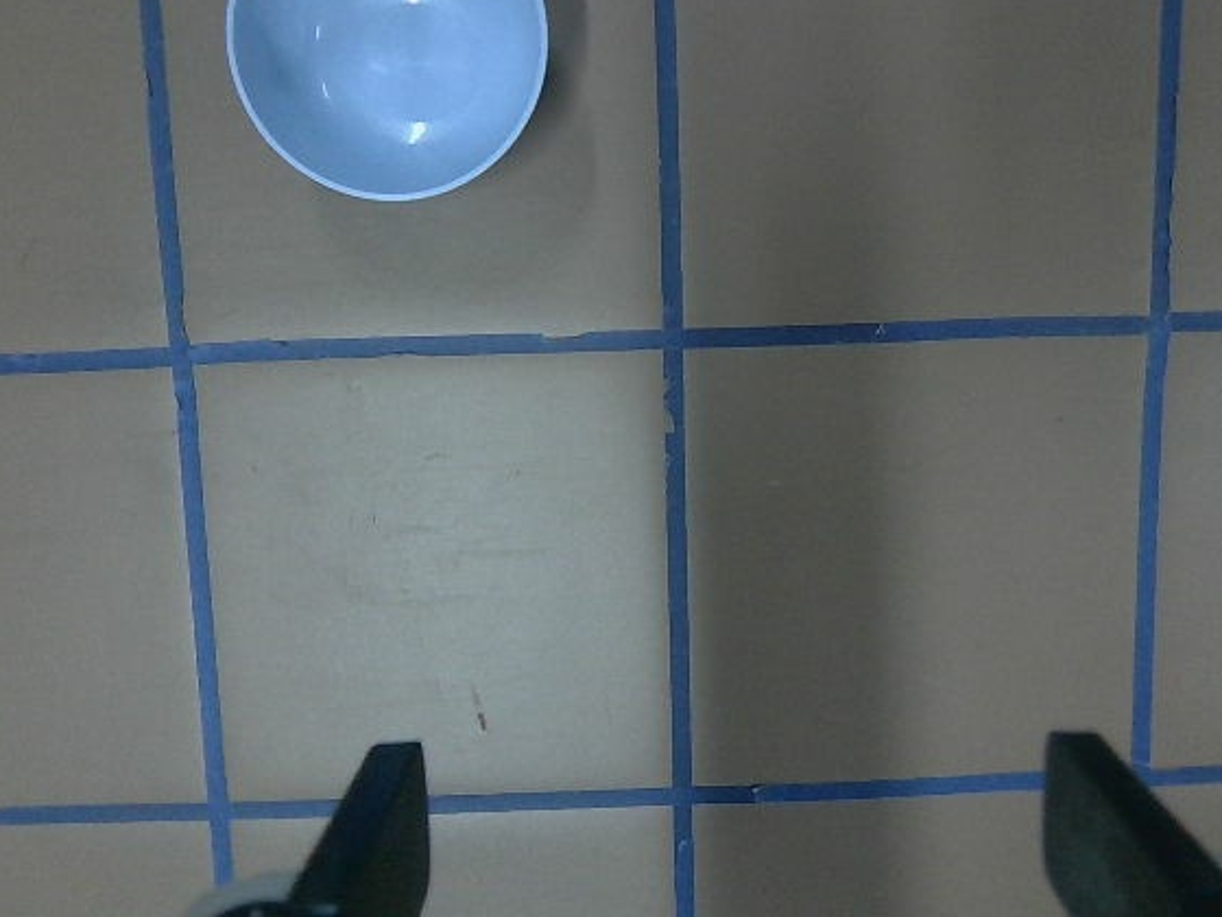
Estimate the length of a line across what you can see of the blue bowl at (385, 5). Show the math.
Physical size ~ 13.4 cm
Opposite edges: (228, 34), (546, 34)
Size in the image = 546 - 228 = 318 px
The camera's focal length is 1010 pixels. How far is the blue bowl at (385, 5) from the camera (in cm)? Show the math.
Distance from the camera = focal length * physical size / size in the image = 1010 * 13.4 / 318 = 42.6 cm
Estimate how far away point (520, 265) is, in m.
0.49
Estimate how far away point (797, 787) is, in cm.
53.0
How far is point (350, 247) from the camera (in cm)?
49.2
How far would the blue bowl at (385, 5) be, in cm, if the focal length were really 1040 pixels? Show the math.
Distance from the camera = focal length * physical size / size in the image = 1040 * 13.4 / 318 = 43.8 cm
